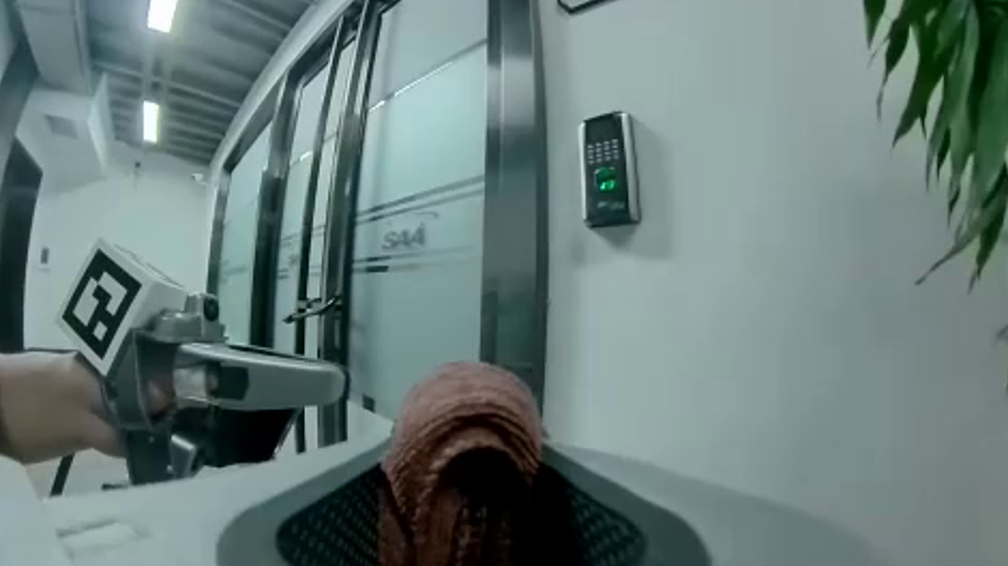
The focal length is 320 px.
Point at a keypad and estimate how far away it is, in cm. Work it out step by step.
Position in the image: (608, 168)
Edges: (581, 172), (635, 168)
Apparent size = √((635 - 581)² + (172 - 168)²) = 54 px
Actual size ≈ 8.4 cm
Distance from the camera = focal length × actual size / apparent size = 320 × 8.4 / 54 = 49.8 cm
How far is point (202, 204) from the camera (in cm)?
364.5
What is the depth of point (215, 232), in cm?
299.9
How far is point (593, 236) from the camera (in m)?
0.517
